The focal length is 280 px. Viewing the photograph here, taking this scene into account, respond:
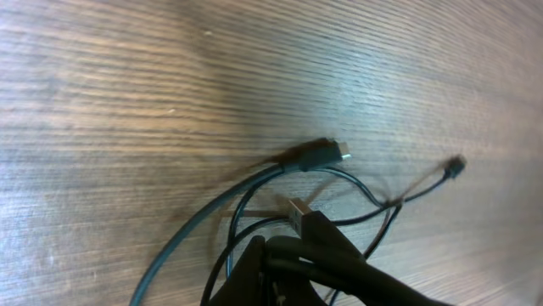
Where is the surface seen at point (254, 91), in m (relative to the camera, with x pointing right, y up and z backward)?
(-0.008, 0.028, -0.122)

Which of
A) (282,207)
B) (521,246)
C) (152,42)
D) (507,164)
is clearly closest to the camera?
(152,42)

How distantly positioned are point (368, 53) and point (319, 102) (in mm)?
37

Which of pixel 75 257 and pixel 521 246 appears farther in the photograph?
pixel 521 246

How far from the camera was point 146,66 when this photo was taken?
0.099 m

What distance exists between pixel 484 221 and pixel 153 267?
0.341m

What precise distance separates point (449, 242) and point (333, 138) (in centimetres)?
22.3

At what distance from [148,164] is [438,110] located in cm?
18.4

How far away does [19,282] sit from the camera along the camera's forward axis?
10.9 cm

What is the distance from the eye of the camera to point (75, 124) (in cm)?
9.7

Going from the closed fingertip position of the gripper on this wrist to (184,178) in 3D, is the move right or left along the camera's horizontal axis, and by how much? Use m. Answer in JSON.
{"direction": "left", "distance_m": 0.038}

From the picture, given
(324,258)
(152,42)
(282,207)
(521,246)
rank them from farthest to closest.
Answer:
(521,246)
(282,207)
(152,42)
(324,258)

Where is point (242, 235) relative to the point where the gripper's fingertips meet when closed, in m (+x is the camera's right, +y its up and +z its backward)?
(-0.015, -0.010, -0.055)

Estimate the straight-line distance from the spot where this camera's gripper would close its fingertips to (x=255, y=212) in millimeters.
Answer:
55

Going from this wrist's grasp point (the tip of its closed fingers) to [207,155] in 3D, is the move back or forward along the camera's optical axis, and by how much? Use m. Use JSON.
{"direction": "forward", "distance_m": 0.029}

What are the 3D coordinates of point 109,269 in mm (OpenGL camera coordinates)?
(-74, -52, -124)

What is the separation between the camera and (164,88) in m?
0.105

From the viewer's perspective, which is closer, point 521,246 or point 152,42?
point 152,42

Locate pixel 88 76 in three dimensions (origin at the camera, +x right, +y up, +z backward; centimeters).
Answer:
(-6.3, 2.6, -9.3)

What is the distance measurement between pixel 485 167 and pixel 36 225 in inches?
12.82

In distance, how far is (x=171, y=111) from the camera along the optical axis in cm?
11.0

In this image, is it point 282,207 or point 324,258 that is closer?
point 324,258

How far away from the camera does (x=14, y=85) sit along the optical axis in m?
0.085

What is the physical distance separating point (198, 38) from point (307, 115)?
6.3 cm

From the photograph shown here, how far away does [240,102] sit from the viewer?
0.121 m

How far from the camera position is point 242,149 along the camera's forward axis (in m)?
0.131

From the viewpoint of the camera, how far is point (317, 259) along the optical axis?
0.244ft
